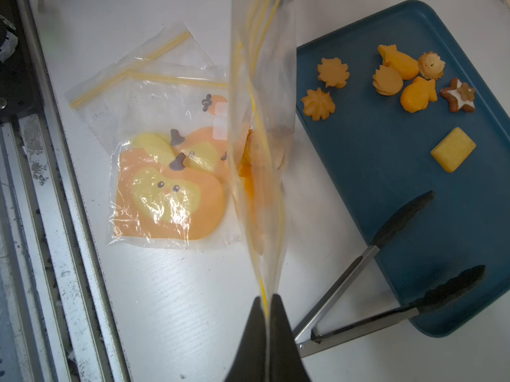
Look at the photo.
From this vantage point, how far off is the blue tray at pixel <491, 220>?
Answer: ~28.2 cm
Would you say the yellow square at pixel <455, 147> is left or right of the gripper?
Answer: right
How far should the hand move laterally to line up with the blue tray at pixel <491, 220>?
Answer: right 29.9 cm
Estimate how much forward motion is left before the fingertips come level with the yellow square at pixel <455, 147>.
Answer: ~21.5 cm
